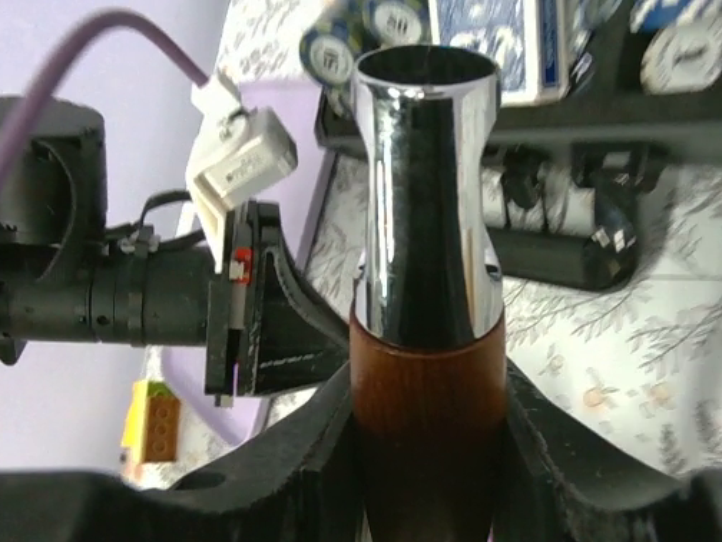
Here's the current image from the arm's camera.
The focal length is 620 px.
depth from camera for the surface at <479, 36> That's 270 millimeters.
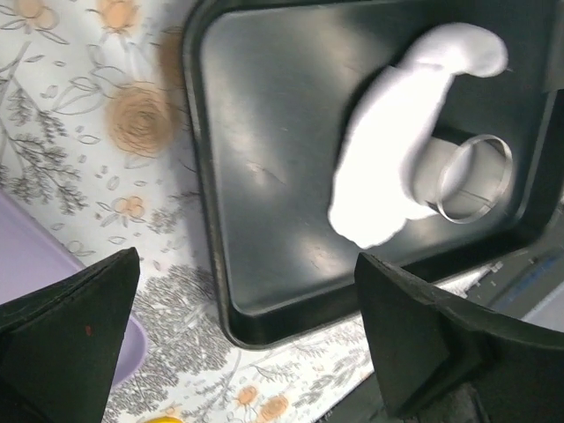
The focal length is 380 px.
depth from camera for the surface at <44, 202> That's 198 millimeters.
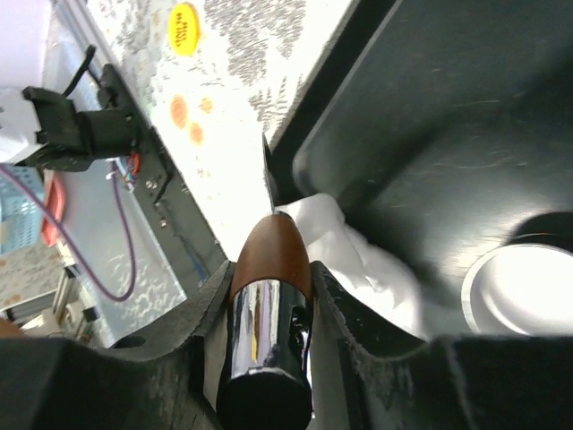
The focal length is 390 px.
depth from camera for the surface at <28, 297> That's 1912 millimeters.
